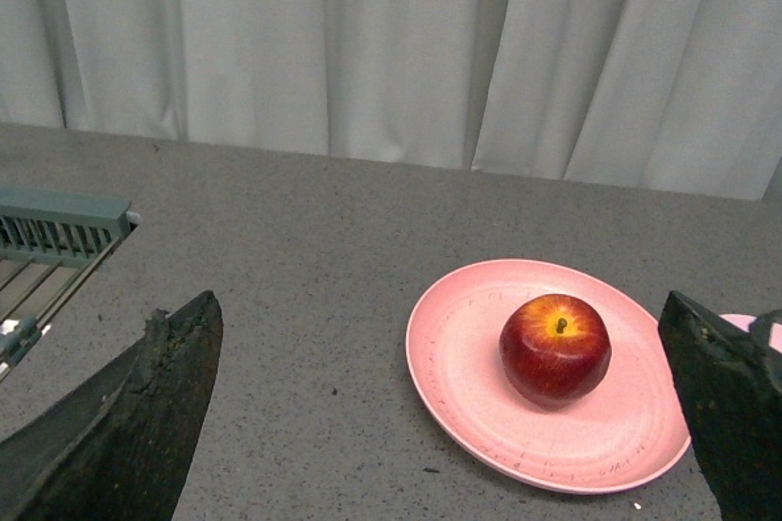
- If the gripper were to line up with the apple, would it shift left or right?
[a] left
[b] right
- b
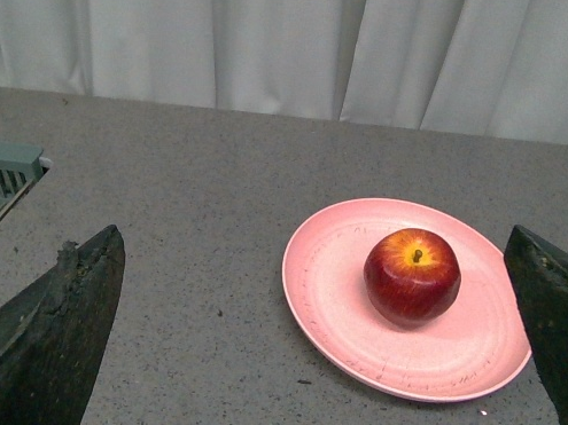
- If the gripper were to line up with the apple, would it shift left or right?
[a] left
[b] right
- b
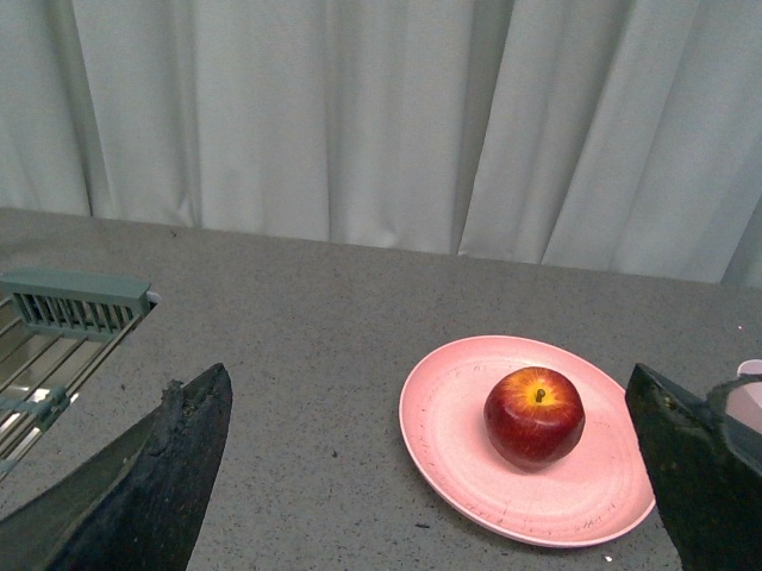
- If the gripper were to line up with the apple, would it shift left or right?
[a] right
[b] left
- a
